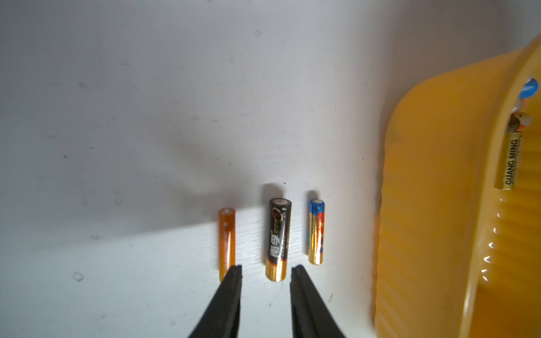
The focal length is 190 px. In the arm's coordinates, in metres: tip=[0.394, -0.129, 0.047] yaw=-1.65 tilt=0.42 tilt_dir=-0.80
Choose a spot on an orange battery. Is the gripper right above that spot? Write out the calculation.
Orange battery: at (226, 214)
Going straight down, the gripper lands at: (254, 238)
Error right in the picture ~ -0.019 m
Error up in the picture ~ 0.021 m
Picture right, in the arm's axes = (cos(yaw), sin(yaw)) = (cos(-1.65), sin(-1.65)) = (-0.079, -0.997)
Picture up, in the arm's axes = (-sin(yaw), cos(yaw)) = (0.997, -0.079)
Move = error right * picture right + error up * picture up = -0.019 * (-0.079, -0.997) + 0.021 * (0.997, -0.079) = (0.022, 0.017) m
Target = tip + move = (0.394, -0.129) + (0.022, 0.017) = (0.416, -0.112) m
Length of the move = sqrt(0.022**2 + 0.017**2) = 0.028 m
Lined up (within 0.02 m)? 0.028 >= 0.02, so no
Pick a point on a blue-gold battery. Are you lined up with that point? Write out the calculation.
Blue-gold battery: at (316, 203)
Going straight down, the gripper lands at: (254, 238)
Error right in the picture ~ 0.040 m
Error up in the picture ~ 0.021 m
Picture right, in the arm's axes = (cos(yaw), sin(yaw)) = (cos(-1.65), sin(-1.65)) = (-0.079, -0.997)
Picture up, in the arm's axes = (-sin(yaw), cos(yaw)) = (0.997, -0.079)
Move = error right * picture right + error up * picture up = 0.040 * (-0.079, -0.997) + 0.021 * (0.997, -0.079) = (0.018, -0.042) m
Target = tip + move = (0.394, -0.129) + (0.018, -0.042) = (0.412, -0.171) m
Length of the move = sqrt(0.018**2 + (-0.042)**2) = 0.046 m
Lined up (within 0.02 m)? 0.046 >= 0.02, so no
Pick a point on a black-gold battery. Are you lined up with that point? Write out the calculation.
Black-gold battery: at (279, 204)
Going straight down, the gripper lands at: (254, 238)
Error right in the picture ~ 0.012 m
Error up in the picture ~ 0.024 m
Picture right, in the arm's axes = (cos(yaw), sin(yaw)) = (cos(-1.65), sin(-1.65)) = (-0.079, -0.997)
Picture up, in the arm's axes = (-sin(yaw), cos(yaw)) = (0.997, -0.079)
Move = error right * picture right + error up * picture up = 0.012 * (-0.079, -0.997) + 0.024 * (0.997, -0.079) = (0.023, -0.014) m
Target = tip + move = (0.394, -0.129) + (0.023, -0.014) = (0.417, -0.143) m
Length of the move = sqrt(0.023**2 + (-0.014)**2) = 0.027 m
Lined up (within 0.02 m)? 0.027 >= 0.02, so no
